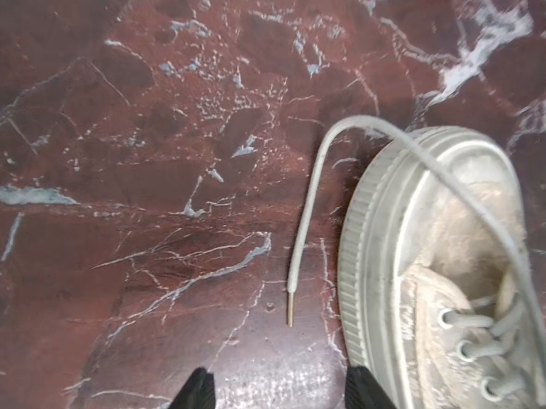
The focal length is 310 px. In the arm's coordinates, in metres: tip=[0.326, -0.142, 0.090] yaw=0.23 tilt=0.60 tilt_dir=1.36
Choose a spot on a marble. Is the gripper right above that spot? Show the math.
Marble: pixel (91, 101)
Where the gripper would land: (240, 313)
Offset right in the picture ≈ -0.075 m
Offset up in the picture ≈ 0.103 m
Picture right, in the arm's axes = (cos(yaw), sin(yaw)) = (cos(0.23), sin(0.23)) = (0.974, 0.228)
Picture up, in the arm's axes = (-sin(yaw), cos(yaw)) = (-0.228, 0.974)
Move = offset right × picture right + offset up × picture up = -0.075 × (0.974, 0.228) + 0.103 × (-0.228, 0.974) = (-0.097, 0.083) m
Target = tip + move = (0.326, -0.142) + (-0.097, 0.083) = (0.229, -0.059) m
Length of the move = √((-0.097)² + 0.083²) = 0.128 m
Lined up (within 0.02 m)? 0.128 ≥ 0.02, so no
